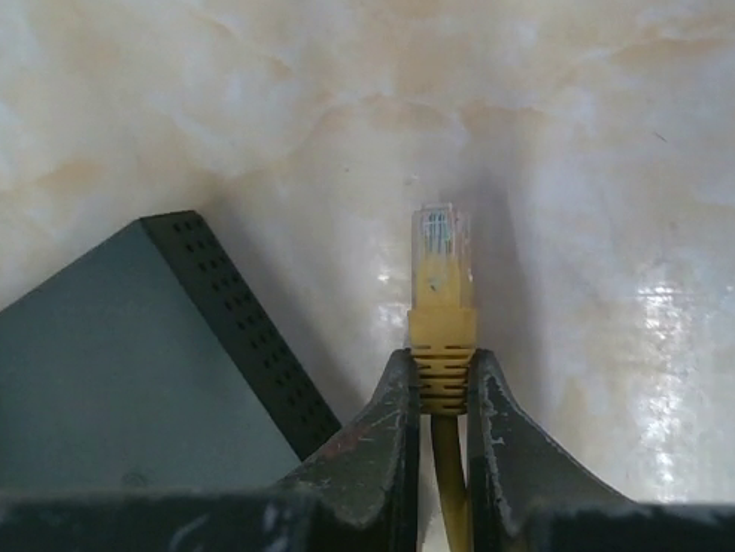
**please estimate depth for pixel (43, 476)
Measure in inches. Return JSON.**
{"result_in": 6.0}

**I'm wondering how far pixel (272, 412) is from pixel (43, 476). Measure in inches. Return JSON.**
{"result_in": 2.1}

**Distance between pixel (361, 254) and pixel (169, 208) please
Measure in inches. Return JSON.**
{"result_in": 1.9}

